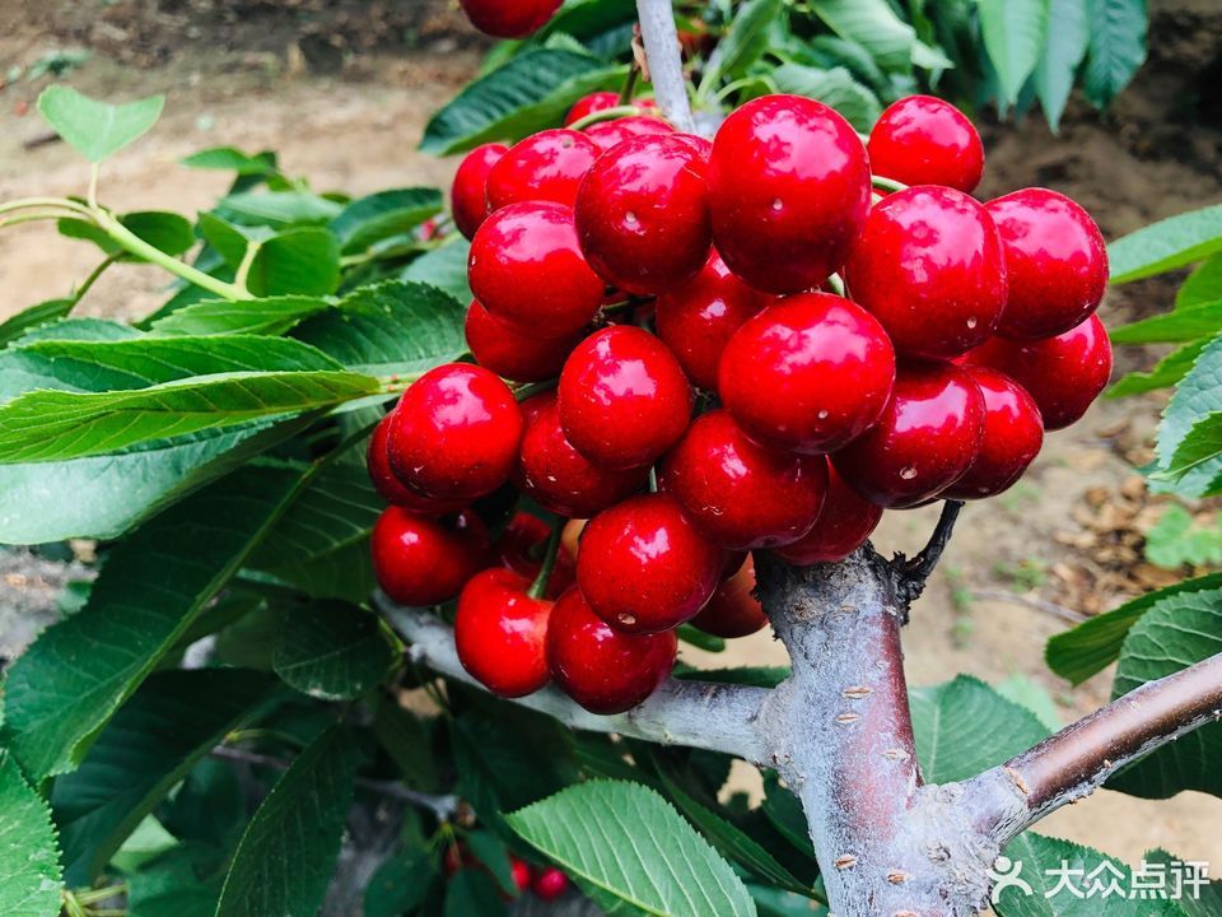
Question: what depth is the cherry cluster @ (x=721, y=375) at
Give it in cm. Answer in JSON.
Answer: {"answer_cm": 18.0}

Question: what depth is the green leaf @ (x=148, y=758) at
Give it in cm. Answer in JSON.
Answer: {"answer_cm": 28.3}

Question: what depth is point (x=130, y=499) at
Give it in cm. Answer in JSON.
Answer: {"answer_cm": 22.9}

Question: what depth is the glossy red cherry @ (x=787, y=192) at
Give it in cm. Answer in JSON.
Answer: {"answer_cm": 17.1}

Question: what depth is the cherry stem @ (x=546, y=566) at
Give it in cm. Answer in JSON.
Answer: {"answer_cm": 22.2}

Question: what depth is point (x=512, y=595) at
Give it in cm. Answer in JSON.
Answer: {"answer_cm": 21.8}

